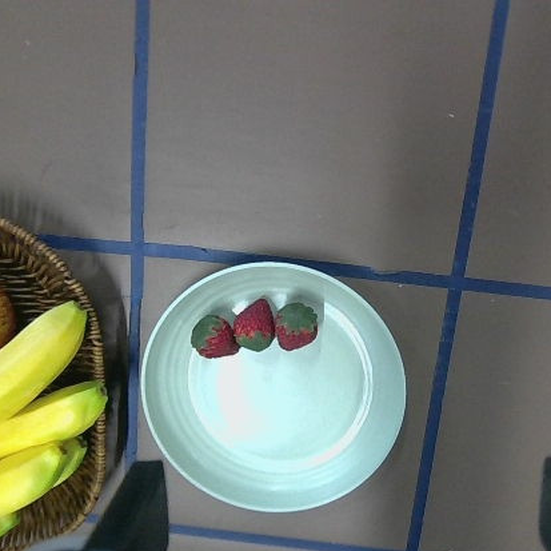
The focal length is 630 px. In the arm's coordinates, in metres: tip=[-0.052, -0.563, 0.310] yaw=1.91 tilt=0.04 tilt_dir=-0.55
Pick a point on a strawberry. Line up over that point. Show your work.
Strawberry: pixel (254, 323)
Going straight down, the gripper lands at: (346, 273)
Gap right in the image ≈ -0.066 m
Gap up in the image ≈ -0.030 m
Image right, in the arm's axes = (cos(yaw), sin(yaw)) = (cos(1.91), sin(1.91)) = (-0.333, 0.943)
Image up, in the arm's axes = (-sin(yaw), cos(yaw)) = (-0.943, -0.333)
Move = gap right × image right + gap up × image up = -0.066 × (-0.333, 0.943) + (-0.030) × (-0.943, -0.333) = (0.050, -0.052) m
Target = tip + move = (-0.052, -0.563) + (0.050, -0.052) = (-0.002, -0.615) m
Length of the move = √(0.050² + (-0.052)²) = 0.072 m
Lined up before the move (within 0.02 m)? 0.072 ≥ 0.02, so no
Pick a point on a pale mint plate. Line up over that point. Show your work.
Pale mint plate: pixel (275, 430)
Going straight down, the gripper lands at: (346, 273)
Gap right in the image ≈ -0.056 m
Gap up in the image ≈ -0.123 m
Image right, in the arm's axes = (cos(yaw), sin(yaw)) = (cos(1.91), sin(1.91)) = (-0.333, 0.943)
Image up, in the arm's axes = (-sin(yaw), cos(yaw)) = (-0.943, -0.333)
Move = gap right × image right + gap up × image up = -0.056 × (-0.333, 0.943) + (-0.123) × (-0.943, -0.333) = (0.135, -0.012) m
Target = tip + move = (-0.052, -0.563) + (0.135, -0.012) = (0.083, -0.575) m
Length of the move = √(0.135² + (-0.012)²) = 0.136 m
Lined up before the move (within 0.02 m)? 0.136 ≥ 0.02, so no
